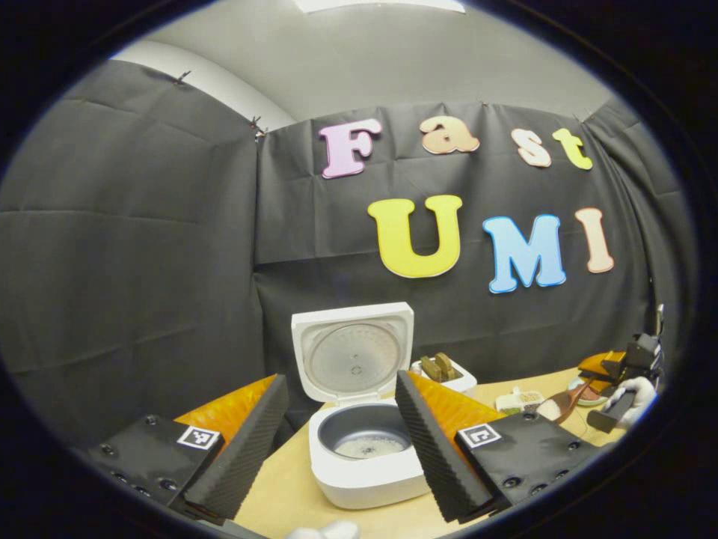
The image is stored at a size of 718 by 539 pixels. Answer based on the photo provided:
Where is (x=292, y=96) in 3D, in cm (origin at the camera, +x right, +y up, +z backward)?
(-73.3, 237.7, -207.5)

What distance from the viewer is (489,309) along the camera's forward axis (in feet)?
2.670

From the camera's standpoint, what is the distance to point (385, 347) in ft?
1.679

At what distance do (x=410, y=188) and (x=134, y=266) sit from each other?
3.351 feet

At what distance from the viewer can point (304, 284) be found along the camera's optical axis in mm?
971

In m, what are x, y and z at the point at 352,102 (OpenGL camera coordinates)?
(-0.020, 2.227, -2.165)

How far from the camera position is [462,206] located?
84.6 centimetres

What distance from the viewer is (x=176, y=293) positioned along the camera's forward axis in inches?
23.49

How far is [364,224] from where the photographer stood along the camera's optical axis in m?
0.936

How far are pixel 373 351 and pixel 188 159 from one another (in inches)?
38.54

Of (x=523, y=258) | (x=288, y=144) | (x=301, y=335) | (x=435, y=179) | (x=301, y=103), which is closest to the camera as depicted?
(x=301, y=335)

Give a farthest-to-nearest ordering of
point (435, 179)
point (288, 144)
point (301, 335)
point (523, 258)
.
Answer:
point (288, 144) > point (435, 179) > point (523, 258) > point (301, 335)

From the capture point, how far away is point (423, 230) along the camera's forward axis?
34.78 inches

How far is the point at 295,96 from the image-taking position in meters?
2.068

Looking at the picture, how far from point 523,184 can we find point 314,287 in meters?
1.027

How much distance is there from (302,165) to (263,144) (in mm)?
344

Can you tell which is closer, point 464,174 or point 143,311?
point 143,311

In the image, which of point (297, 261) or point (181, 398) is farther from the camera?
point (297, 261)

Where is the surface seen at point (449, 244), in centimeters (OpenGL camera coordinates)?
(34.0, 10.7, -85.0)

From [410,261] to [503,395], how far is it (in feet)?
2.088

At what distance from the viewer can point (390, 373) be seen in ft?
1.752

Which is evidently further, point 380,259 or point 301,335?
point 380,259

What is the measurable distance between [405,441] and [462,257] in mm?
717
